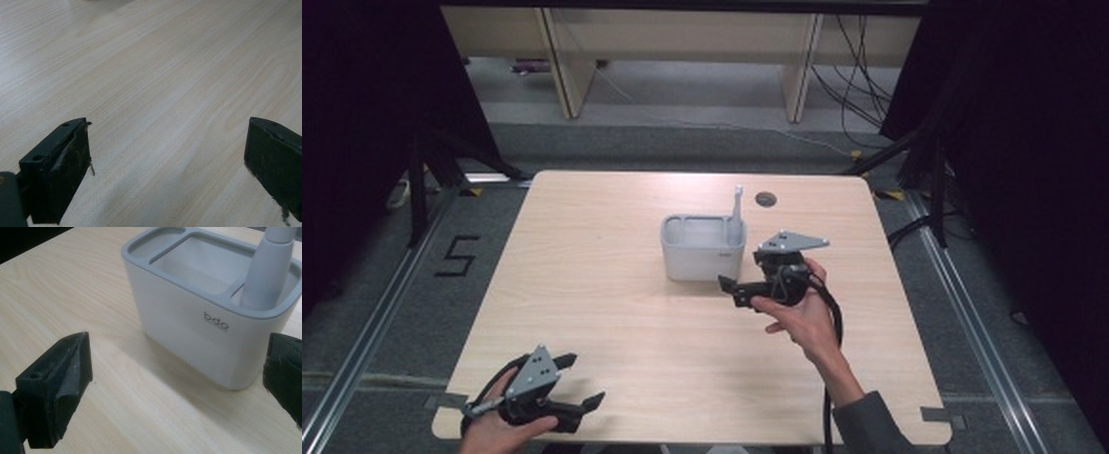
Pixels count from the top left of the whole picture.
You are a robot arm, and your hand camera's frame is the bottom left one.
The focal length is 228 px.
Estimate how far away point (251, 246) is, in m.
0.193
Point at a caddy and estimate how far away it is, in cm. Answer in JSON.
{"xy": [212, 307], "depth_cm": 15.6}
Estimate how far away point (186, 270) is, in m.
0.259
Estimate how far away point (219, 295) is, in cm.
15.6
